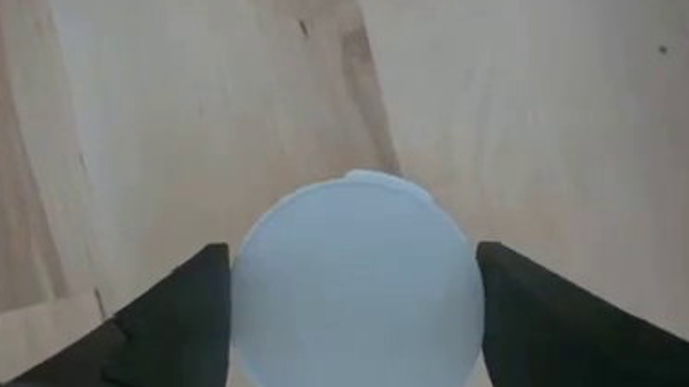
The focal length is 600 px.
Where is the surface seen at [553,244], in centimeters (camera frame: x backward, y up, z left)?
(-17.2, -1.4, -5.8)

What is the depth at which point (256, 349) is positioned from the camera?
94 mm

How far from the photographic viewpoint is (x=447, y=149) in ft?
0.561

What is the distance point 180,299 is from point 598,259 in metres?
0.131

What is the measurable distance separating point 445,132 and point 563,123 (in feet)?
0.108

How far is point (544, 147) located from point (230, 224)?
91mm

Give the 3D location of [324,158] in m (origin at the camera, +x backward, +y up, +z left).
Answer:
(-0.170, 0.010, 0.006)

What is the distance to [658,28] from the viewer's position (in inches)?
6.79

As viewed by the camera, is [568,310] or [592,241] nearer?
[568,310]

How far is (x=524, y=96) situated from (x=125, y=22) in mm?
117

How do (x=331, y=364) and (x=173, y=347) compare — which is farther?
(x=331, y=364)

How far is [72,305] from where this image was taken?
0.168 m

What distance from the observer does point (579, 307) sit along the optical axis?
0.082 metres

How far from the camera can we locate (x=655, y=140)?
173 mm

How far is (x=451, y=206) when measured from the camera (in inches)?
6.74

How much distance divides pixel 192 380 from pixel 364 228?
3.5 centimetres

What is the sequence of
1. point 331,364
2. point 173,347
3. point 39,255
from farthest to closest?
1. point 39,255
2. point 331,364
3. point 173,347

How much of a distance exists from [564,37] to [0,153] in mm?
167

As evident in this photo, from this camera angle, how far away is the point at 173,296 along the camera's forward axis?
8.1cm

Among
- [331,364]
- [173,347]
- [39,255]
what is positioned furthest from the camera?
[39,255]

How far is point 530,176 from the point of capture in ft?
0.563

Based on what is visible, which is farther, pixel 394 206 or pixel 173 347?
pixel 394 206

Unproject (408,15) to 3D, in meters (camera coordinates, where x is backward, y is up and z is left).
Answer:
(-0.170, 0.051, -0.018)
